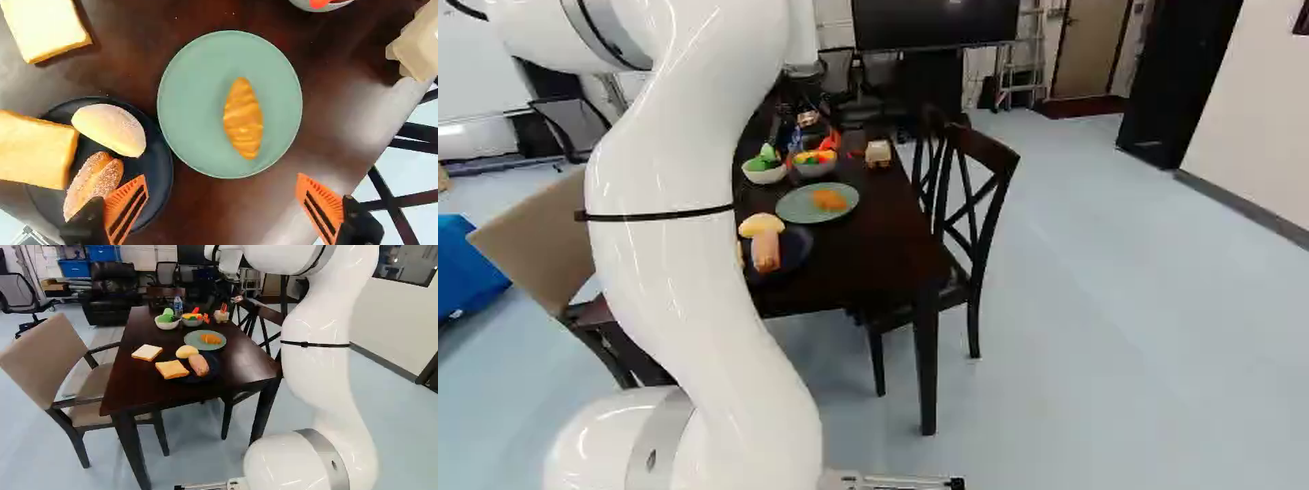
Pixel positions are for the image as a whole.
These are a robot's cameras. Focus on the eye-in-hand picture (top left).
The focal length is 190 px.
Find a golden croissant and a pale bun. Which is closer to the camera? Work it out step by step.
Golden croissant: pixel (243, 117), depth ≈ 31.7 cm
Pale bun: pixel (111, 130), depth ≈ 28.3 cm
Compare the depths: 28.3 < 31.7
Closer: pale bun
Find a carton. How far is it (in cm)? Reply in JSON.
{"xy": [424, 37], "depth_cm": 28.6}
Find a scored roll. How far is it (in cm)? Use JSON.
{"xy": [90, 184], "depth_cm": 28.8}
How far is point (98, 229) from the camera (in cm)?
11.3
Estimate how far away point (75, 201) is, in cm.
28.4
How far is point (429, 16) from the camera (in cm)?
30.0
